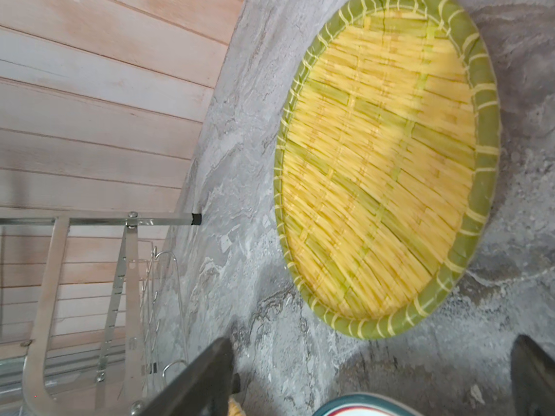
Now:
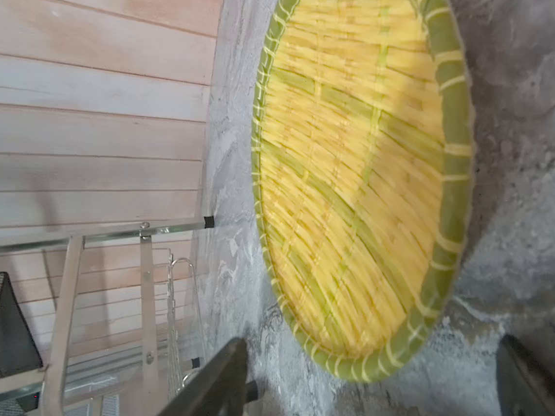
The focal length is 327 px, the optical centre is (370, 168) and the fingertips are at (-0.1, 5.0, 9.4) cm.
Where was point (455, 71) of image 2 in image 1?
[491, 97]
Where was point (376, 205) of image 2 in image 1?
[403, 196]
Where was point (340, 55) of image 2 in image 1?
[378, 76]
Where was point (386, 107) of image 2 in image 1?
[420, 120]
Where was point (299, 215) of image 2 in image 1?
[319, 207]
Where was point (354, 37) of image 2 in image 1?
[394, 63]
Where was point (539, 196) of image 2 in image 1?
[537, 192]
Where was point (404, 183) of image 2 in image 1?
[433, 178]
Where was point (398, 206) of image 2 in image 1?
[426, 196]
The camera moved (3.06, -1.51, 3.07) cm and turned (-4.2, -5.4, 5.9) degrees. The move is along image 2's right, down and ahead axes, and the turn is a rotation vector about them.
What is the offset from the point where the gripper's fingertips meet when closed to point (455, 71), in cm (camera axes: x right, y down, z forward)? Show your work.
In image 1: (491, 97)
Lens distortion: small
Corrected for the turn = (491, 97) rotated by (4.2, 5.4, -5.9) degrees = (520, 53)
Shift in x = 520 - 455 = 65 px
Pixels from centre = 520 - 370 = 150 px
Depth = (focal length · move right - pixels from centre · move ahead) / shift = (327 · 3.06 - 150 · 3.07) / 65 = (1000.62 - 460.5) / 65 = 540.12 / 65 = 8.3 cm
Right of the camera ≈ 2.2 cm
Down from the camera ≈ -2.3 cm
Offset = (right, down, depth) - fingertips = (2.2, -2.3, 8.3) - (-0.1, 5.0, 9.4) = (2.3, -7.3, -1.1) cm
Between the fingers? no
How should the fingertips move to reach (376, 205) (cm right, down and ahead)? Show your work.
In image 1: (403, 196)
Lens distortion: small
Corrected for the turn = (403, 196) rotated by (4.2, 5.4, -5.9) degrees = (436, 167)
Shift in x = 436 - 376 = 60 px
Pixels from centre = 436 - 370 = 66 px
Depth = (focal length · move right - pixels from centre · move ahead) / shift = (327 · 3.06 - 66 · 3.07) / 60 = (1000.62 - 202.62) / 60 = 798 / 60 = 13.3 cm
Right of the camera = (x - centre x) · depth / focal length = (376 - 370) · 13.3 / 327 = 0.2 cm
Down from the camera = (y - centre y) · depth / focal length = (205 - 168) · 13.3 / 327 = 1.5 cm
Offset = (right, down, depth) - fingertips = (0.2, 1.5, 13.3) - (-0.1, 5.0, 9.4) = (0.3, -3.5, 3.9) cm
Between the fingers? no
